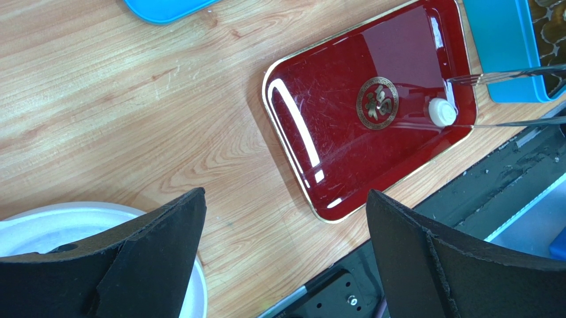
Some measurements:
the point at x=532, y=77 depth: 0.317 metres
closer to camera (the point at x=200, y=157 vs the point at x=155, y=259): The point at x=155, y=259
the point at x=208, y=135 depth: 0.249 metres
